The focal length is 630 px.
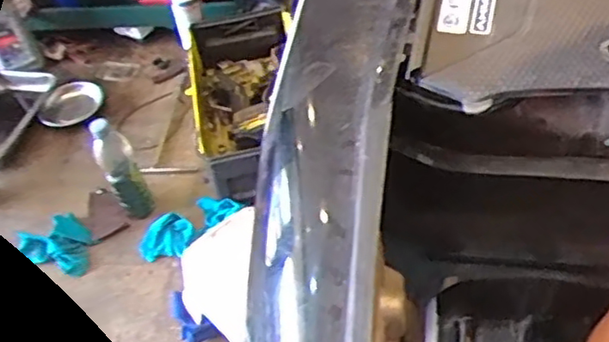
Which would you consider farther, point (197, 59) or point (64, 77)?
point (64, 77)

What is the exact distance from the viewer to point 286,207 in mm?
331

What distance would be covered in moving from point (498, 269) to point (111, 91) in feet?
4.997

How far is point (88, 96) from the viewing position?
174.0cm

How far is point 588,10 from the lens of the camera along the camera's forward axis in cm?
34.0

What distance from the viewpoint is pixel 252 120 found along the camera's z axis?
1330 mm

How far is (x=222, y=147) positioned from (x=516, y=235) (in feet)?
3.437

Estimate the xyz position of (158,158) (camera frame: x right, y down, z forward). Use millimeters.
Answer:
(-350, -30, 1509)

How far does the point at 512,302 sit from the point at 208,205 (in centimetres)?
90.3

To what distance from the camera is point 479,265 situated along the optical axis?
1.525 feet

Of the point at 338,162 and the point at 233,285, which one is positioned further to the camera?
the point at 233,285

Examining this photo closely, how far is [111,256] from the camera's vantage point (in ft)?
4.249

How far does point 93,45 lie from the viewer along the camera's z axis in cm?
206.8

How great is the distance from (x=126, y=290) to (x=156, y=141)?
1.575ft

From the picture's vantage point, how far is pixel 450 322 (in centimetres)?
53.6

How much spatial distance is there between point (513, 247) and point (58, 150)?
137.1cm

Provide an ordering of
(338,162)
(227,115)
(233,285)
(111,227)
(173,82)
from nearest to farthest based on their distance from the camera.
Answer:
(338,162) → (233,285) → (111,227) → (227,115) → (173,82)

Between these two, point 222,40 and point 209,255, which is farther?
point 222,40

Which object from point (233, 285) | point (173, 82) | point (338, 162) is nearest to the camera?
point (338, 162)

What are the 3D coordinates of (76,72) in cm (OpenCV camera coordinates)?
(-74.5, -32.1, 205.5)

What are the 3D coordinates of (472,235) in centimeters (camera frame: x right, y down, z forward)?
(12.8, 4.9, 47.7)

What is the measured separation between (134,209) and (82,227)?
115 mm

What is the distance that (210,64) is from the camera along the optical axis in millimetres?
1659
